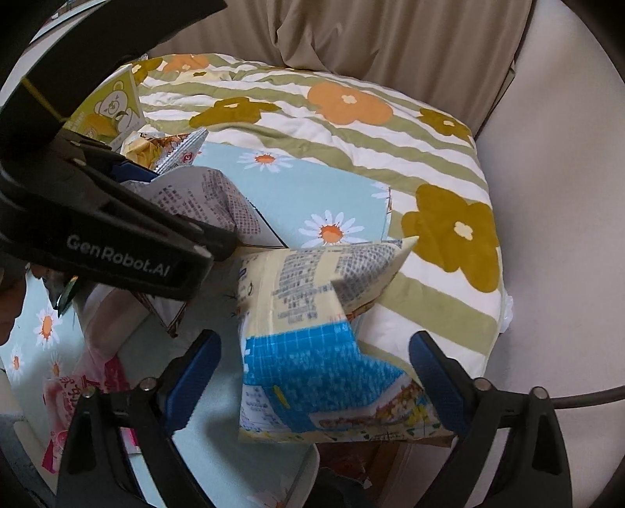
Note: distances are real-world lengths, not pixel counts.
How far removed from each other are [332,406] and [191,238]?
0.273 feet

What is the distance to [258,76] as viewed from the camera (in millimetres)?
752

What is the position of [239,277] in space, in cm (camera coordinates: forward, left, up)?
(11.8, 3.8, -0.5)

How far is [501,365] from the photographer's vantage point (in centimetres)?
44.0

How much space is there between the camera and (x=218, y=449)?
11.5 cm

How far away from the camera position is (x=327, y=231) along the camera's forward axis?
0.668ft

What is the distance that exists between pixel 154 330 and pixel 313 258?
14.0cm

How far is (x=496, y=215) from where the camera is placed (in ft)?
2.17

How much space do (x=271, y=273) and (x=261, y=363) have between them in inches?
1.51

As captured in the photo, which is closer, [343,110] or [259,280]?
[259,280]

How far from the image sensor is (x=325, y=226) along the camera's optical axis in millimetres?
206

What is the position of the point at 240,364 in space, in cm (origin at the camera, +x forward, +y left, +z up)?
(14.7, 5.0, -6.5)

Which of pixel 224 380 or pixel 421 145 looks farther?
pixel 421 145

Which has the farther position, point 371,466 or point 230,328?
point 371,466

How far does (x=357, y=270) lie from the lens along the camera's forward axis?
0.09 m

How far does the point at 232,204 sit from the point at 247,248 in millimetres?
28

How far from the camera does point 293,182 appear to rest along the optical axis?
0.763 feet

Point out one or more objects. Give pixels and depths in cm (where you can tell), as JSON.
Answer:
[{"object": "beige curtain", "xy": [390, 35]}, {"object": "cream bag", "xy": [312, 335], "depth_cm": 7.9}]
